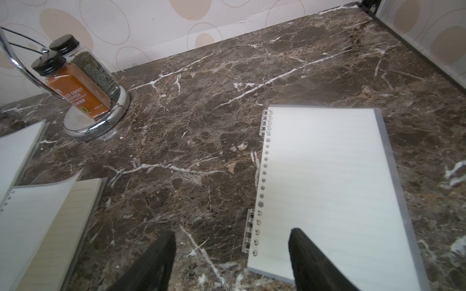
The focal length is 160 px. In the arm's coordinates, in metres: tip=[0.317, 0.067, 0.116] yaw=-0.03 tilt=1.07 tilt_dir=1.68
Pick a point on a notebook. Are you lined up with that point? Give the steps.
Notebook: pixel (329, 187)
Spot straight below the gripper: (254, 249)
Error right in the image ≈ 0.091 m
Error up in the image ≈ 0.058 m
Image right, in the arm's axes = (cos(yaw), sin(yaw)) = (cos(-0.03), sin(-0.03)) = (1.000, -0.030)
Image up, in the arm's axes = (-sin(yaw), cos(yaw)) = (0.030, 1.000)
Move = error right × image right + error up × image up = 0.091 × (1.000, -0.030) + 0.058 × (0.030, 1.000) = (0.093, 0.055) m
Goal = tip + move = (0.317, 0.067) + (0.093, 0.055) = (0.410, 0.122) m
Distance to move = √(0.093² + 0.055²) = 0.108 m
Lined up (within 0.02 m)? 0.108 ≥ 0.02, so no
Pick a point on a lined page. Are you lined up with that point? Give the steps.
Lined page: pixel (46, 273)
Spot straight below the gripper: (254, 249)
Error right in the image ≈ -0.279 m
Error up in the image ≈ -0.025 m
Image right, in the arm's axes = (cos(yaw), sin(yaw)) = (cos(-0.03), sin(-0.03)) = (1.000, -0.030)
Image up, in the arm's axes = (-sin(yaw), cos(yaw)) = (0.030, 1.000)
Move = error right × image right + error up × image up = -0.279 × (1.000, -0.030) + (-0.025) × (0.030, 1.000) = (-0.280, -0.017) m
Goal = tip + move = (0.317, 0.067) + (-0.280, -0.017) = (0.037, 0.050) m
Distance to move = √((-0.280)² + (-0.017)²) = 0.281 m
Lined up (within 0.02 m)? 0.281 ≥ 0.02, so no
